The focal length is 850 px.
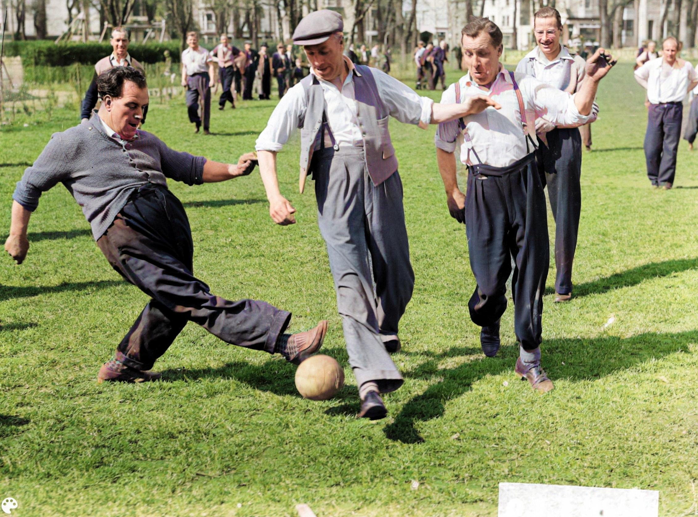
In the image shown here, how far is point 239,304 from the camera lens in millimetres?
4477

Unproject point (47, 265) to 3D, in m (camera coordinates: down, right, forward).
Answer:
(0.06, -2.46, 6.89)

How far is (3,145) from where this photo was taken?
587cm

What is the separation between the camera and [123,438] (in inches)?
165

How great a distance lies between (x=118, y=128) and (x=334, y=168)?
45.6 inches

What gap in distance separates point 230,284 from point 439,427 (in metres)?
2.17

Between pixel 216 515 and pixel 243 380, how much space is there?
1.27m

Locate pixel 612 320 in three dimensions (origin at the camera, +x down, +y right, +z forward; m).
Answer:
(0.43, 1.79, 5.76)

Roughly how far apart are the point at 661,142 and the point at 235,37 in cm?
579

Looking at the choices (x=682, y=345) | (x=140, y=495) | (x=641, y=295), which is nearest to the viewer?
(x=140, y=495)

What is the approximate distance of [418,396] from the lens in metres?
4.63

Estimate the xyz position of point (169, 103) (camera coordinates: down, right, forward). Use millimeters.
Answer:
(-1583, -1831, 8634)

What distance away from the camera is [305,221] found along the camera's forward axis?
7137 millimetres

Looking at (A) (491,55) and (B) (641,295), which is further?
(B) (641,295)

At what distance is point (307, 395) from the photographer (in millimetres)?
4145

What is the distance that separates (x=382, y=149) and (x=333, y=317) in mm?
1568

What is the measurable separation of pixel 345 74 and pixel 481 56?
2.45ft

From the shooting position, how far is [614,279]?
264 inches

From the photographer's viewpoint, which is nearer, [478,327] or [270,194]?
[270,194]

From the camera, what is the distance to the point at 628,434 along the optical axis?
413 cm

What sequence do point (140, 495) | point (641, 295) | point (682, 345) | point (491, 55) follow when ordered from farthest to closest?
point (641, 295)
point (682, 345)
point (491, 55)
point (140, 495)

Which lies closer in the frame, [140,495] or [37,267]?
[140,495]

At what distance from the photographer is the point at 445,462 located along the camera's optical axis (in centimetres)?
396
